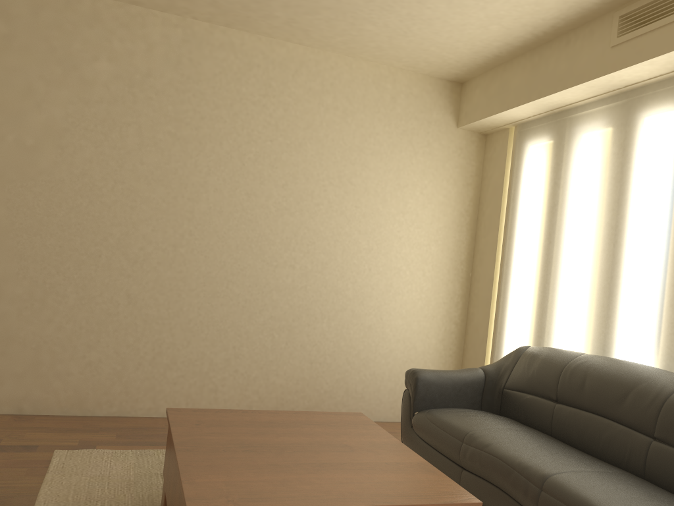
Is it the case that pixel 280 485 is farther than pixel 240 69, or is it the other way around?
pixel 240 69

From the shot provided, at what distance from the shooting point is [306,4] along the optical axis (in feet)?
12.9

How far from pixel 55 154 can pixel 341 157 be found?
2.14 metres

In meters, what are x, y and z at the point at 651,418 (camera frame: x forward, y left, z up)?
(2.81, -1.51, -0.79)

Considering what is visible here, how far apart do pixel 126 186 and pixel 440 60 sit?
263cm

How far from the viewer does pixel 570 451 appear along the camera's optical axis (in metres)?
2.98

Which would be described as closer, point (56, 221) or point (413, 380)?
point (413, 380)

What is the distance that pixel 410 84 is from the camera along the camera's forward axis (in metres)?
5.01

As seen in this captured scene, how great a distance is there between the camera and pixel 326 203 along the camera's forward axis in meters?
4.78

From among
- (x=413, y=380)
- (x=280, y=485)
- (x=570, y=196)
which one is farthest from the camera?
(x=570, y=196)

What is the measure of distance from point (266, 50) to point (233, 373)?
255 cm

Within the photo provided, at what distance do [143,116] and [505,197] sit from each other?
9.74ft

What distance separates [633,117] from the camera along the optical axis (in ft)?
12.0

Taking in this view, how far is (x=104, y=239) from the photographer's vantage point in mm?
4227

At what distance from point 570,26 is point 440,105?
144 cm

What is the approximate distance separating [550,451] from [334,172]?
107 inches

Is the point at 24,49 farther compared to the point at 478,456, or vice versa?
the point at 24,49

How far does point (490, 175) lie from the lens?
512cm

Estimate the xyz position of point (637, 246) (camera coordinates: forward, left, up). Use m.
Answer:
(3.52, -1.81, 0.04)

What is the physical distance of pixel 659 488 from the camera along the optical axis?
259 centimetres

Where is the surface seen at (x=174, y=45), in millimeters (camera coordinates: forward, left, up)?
(4365, 1218, 1548)

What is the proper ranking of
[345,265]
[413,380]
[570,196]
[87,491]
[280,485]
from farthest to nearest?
[345,265]
[570,196]
[413,380]
[87,491]
[280,485]

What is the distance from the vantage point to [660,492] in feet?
8.26
